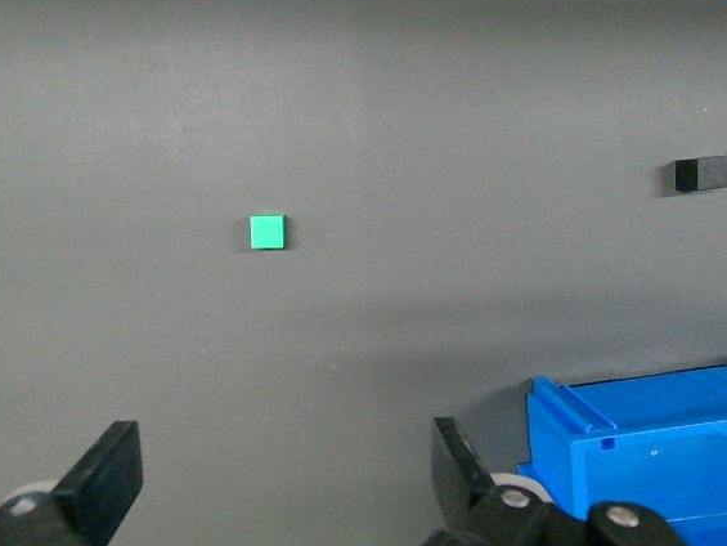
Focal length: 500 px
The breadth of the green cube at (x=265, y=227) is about 3.7 cm.
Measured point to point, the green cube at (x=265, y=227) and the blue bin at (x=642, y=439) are 44.1 cm apart.
